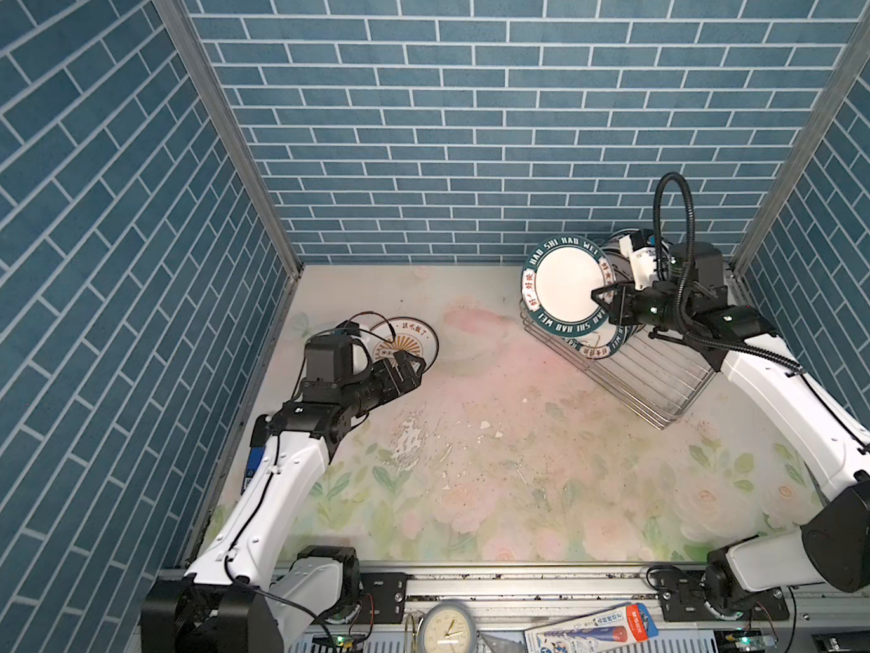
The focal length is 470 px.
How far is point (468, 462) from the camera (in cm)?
90.1
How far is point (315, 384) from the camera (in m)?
0.626
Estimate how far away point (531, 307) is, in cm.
86.1
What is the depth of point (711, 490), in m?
0.872
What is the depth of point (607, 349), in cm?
99.5
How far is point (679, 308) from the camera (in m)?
0.604
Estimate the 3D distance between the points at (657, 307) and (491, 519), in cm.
47.8
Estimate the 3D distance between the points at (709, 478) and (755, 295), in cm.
56.1
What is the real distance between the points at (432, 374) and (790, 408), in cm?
69.5
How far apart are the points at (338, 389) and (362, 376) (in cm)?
8.2
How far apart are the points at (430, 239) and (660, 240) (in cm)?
67.6
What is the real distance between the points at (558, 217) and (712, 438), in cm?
60.2
